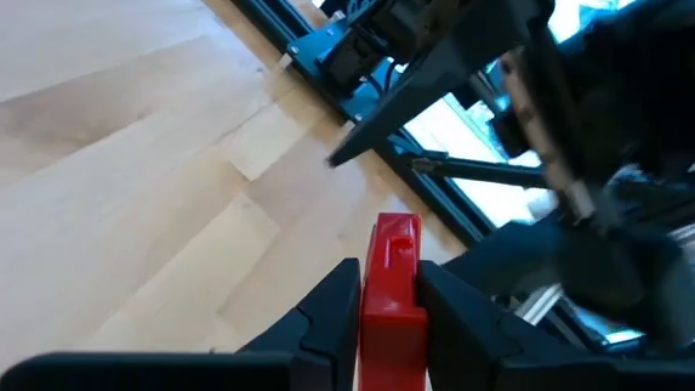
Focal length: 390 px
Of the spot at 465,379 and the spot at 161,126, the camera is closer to the spot at 465,379.
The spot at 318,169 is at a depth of 42 cm.
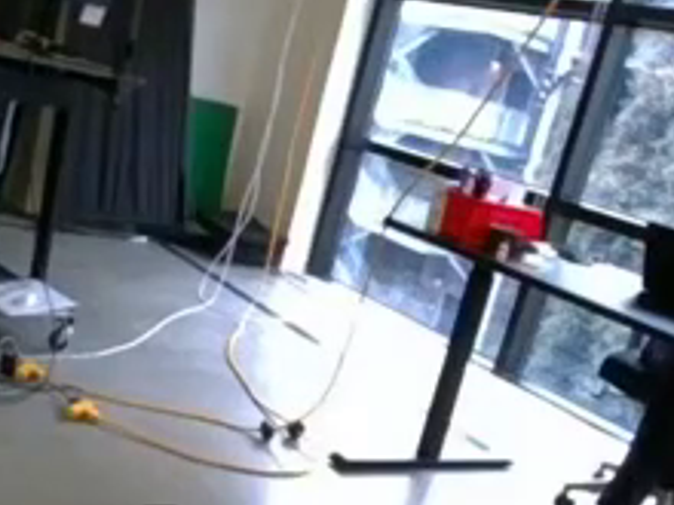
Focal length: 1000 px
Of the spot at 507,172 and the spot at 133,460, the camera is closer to the spot at 133,460.
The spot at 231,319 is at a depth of 425 cm.
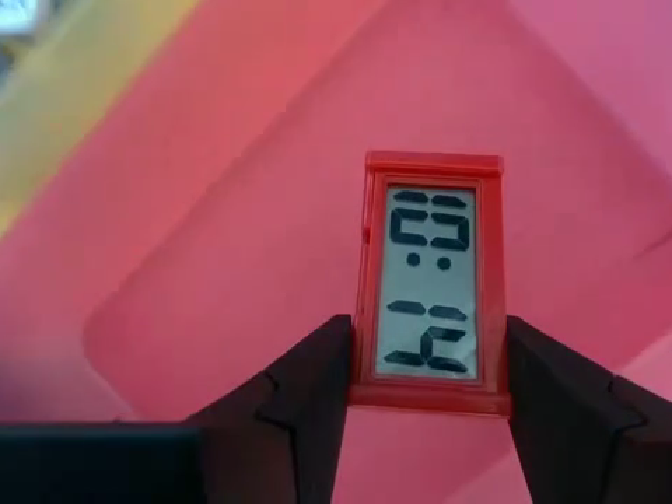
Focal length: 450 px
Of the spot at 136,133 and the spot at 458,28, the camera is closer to the spot at 458,28.
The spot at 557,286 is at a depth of 17 cm.
